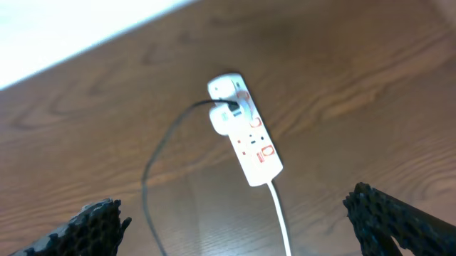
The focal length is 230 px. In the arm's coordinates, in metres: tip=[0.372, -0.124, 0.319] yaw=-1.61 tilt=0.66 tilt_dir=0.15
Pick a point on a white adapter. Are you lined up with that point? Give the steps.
White adapter: at (238, 123)
Going straight down, the gripper lands at: (252, 185)
Offset right in the picture ~ -0.021 m
Offset up in the picture ~ 0.101 m
Picture right, in the arm's axes = (cos(yaw), sin(yaw)) = (cos(-1.61), sin(-1.61)) = (-0.039, -0.999)
Picture up, in the arm's axes = (-sin(yaw), cos(yaw)) = (0.999, -0.039)
Move = offset right * picture right + offset up * picture up = -0.021 * (-0.039, -0.999) + 0.101 * (0.999, -0.039) = (0.102, 0.017) m
New position = tip + move = (0.372, -0.124) + (0.102, 0.017) = (0.474, -0.107) m
Distance to move = sqrt(0.102**2 + 0.017**2) = 0.103 m
Lined up (within 0.02 m)? 0.103 >= 0.02, so no
